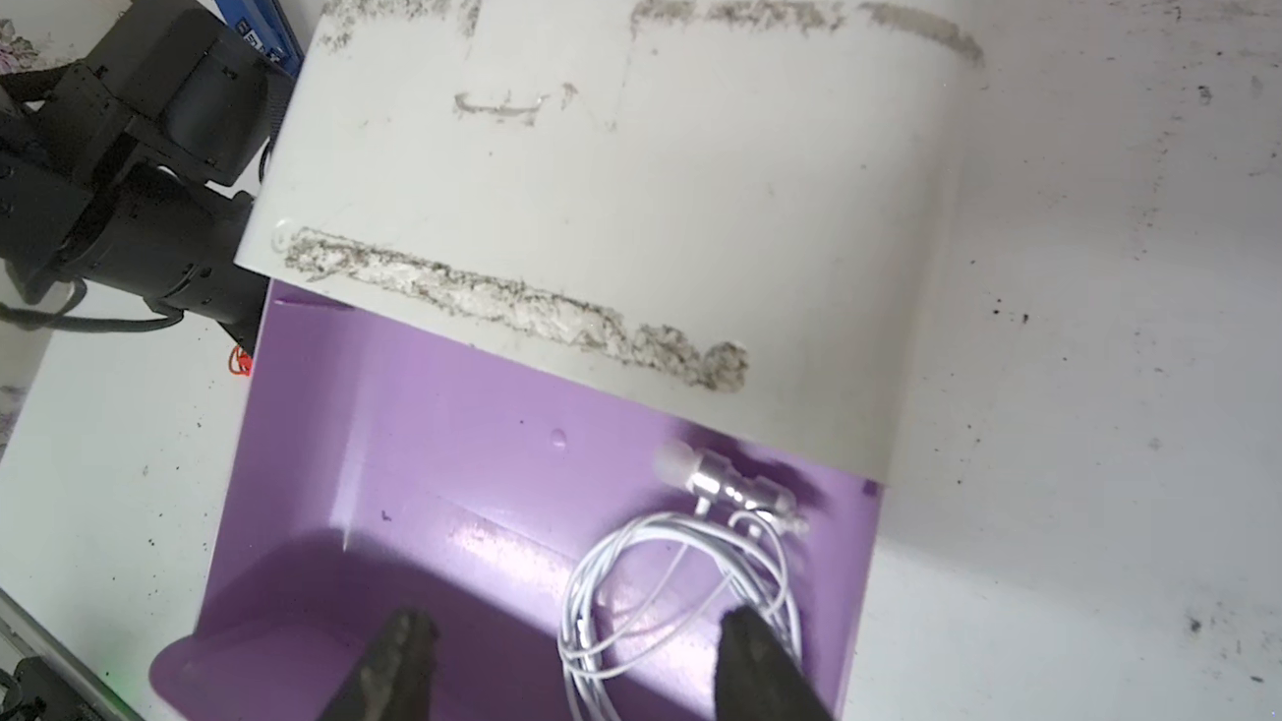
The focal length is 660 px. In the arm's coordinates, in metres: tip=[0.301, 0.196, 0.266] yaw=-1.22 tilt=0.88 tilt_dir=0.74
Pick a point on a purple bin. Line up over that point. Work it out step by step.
Purple bin: pixel (432, 471)
Spot straight below the gripper: (718, 579)
Offset right in the picture ≈ -0.105 m
Offset up in the picture ≈ 0.029 m
Picture right, in the arm's axes = (cos(yaw), sin(yaw)) = (cos(-1.22), sin(-1.22)) = (0.344, -0.939)
Picture up, in the arm's axes = (-sin(yaw), cos(yaw)) = (0.939, 0.344)
Move = offset right × picture right + offset up × picture up = -0.105 × (0.344, -0.939) + 0.029 × (0.939, 0.344) = (-0.009, 0.109) m
Goal = tip + move = (0.301, 0.196) + (-0.009, 0.109) = (0.292, 0.305) m
Distance to move = √((-0.009)² + 0.109²) = 0.109 m
Lined up before moving (within 0.02 m)? 0.109 ≥ 0.02, so no
